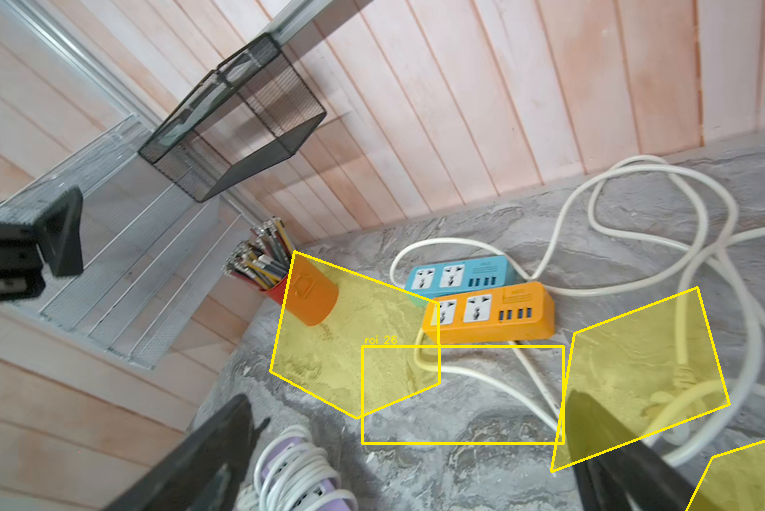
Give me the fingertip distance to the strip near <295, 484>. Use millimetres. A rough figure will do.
345 mm
